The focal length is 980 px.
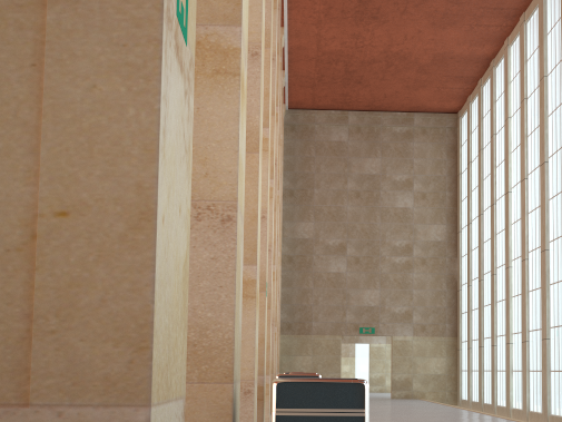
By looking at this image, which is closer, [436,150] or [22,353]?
[22,353]

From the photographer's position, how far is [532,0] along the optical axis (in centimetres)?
4177

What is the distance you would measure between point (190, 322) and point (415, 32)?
37.1m

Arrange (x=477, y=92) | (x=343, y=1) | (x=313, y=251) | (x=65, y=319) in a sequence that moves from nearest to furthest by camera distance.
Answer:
(x=65, y=319), (x=343, y=1), (x=477, y=92), (x=313, y=251)

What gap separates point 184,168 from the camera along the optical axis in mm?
5738

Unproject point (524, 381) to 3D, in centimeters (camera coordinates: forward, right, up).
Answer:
(4088, 1033, -721)

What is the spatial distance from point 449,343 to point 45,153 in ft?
180

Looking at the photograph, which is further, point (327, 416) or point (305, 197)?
point (305, 197)

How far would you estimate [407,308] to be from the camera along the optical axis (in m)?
58.3

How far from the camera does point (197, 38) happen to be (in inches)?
459

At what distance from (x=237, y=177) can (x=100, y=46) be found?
6.64 meters

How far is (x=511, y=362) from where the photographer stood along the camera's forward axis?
43.8 m

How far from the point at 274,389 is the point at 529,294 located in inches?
1274

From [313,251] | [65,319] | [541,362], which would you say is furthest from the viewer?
[313,251]

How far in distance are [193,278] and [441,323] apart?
159 feet

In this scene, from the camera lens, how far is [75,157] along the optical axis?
4682 mm

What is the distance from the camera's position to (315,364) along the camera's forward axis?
57786 mm

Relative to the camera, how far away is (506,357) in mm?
44432

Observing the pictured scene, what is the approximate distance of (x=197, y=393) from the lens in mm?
10992

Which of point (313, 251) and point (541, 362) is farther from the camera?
point (313, 251)

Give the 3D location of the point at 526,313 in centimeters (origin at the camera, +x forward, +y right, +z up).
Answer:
(4098, 1041, -433)

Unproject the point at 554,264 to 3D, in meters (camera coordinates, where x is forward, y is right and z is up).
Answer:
(37.24, 10.53, -2.05)

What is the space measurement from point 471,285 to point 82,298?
2016 inches
